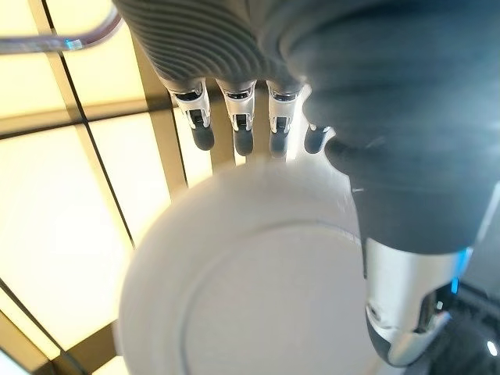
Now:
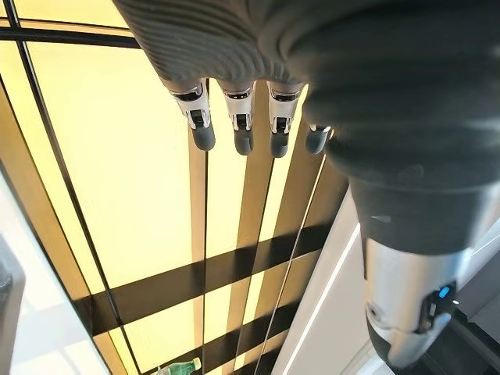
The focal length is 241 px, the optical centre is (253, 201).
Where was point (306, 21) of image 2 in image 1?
on the gripper
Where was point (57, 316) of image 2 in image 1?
out of view
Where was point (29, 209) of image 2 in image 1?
out of view
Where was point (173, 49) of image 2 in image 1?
on the gripper
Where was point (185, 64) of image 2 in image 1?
on the gripper
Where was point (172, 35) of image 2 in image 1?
on the gripper
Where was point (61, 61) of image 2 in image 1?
out of view
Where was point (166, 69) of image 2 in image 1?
on the gripper
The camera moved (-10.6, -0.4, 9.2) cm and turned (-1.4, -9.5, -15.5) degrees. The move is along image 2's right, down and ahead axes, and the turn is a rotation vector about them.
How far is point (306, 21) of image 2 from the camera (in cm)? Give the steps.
In image 1: it moves with the camera, so can't triangulate
Depth by eye ≈ 4.3 cm
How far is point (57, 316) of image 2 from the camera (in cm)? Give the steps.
In image 1: out of view, so can't triangulate
Depth by eye ≈ 40.3 cm
